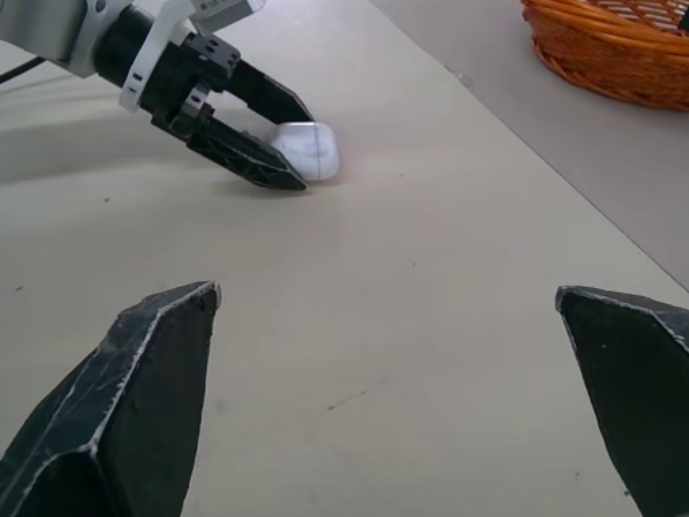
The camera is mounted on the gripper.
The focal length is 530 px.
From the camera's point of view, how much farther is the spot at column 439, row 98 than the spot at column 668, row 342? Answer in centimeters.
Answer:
35.6
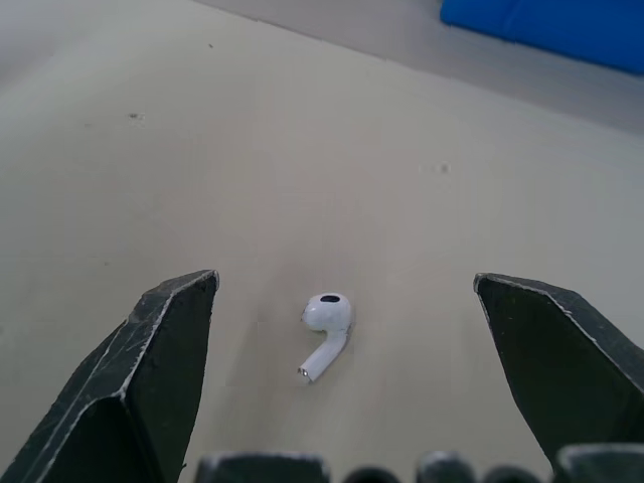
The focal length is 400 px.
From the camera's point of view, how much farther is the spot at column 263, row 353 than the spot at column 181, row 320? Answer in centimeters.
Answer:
4.4
